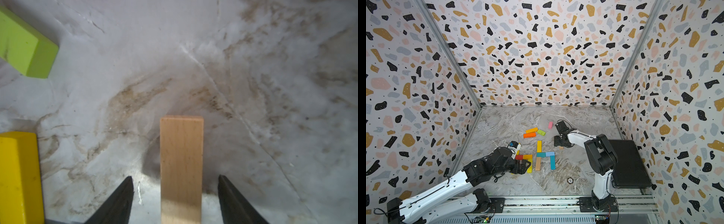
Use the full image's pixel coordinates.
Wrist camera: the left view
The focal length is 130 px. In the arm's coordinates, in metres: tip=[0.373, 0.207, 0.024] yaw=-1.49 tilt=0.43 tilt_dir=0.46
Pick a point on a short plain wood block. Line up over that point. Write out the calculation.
Short plain wood block: pixel (181, 164)
Spot straight below the gripper: (177, 183)
Offset right in the picture ≈ 0.003 m
Offset up in the picture ≈ 0.017 m
Picture right, in the arm's axes = (cos(yaw), sin(yaw)) = (cos(-1.49), sin(-1.49)) = (0.081, -0.997)
Picture up, in the arm's axes = (-sin(yaw), cos(yaw)) = (0.997, 0.081)
Move = offset right · picture right + offset up · picture up = 0.003 · (0.081, -0.997) + 0.017 · (0.997, 0.081) = (0.017, -0.002) m
Target = tip + move = (0.373, 0.207) + (0.017, -0.002) = (0.390, 0.205) m
Length of the move = √(0.017² + (-0.002)²) = 0.017 m
Lined up to begin with (within 0.02 m)? 0.017 < 0.02, so yes
